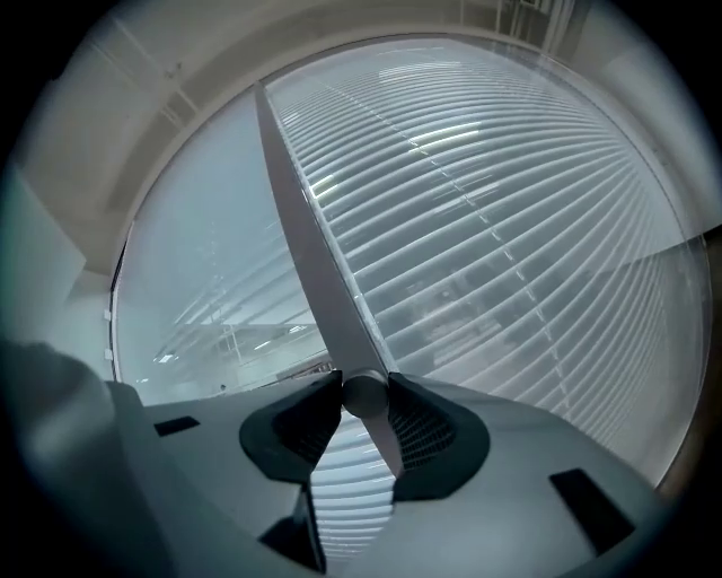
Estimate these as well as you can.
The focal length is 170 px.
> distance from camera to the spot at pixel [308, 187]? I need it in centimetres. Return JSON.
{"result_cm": 15.8}
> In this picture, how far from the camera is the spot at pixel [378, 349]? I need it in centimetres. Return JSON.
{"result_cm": 11.2}
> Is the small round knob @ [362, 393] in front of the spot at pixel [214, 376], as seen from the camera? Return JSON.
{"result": true}
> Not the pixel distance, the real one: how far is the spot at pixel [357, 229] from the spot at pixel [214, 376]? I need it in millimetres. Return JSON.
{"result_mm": 251}
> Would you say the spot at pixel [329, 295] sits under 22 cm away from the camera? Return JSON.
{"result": true}
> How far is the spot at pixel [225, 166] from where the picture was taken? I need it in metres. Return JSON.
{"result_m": 0.236}
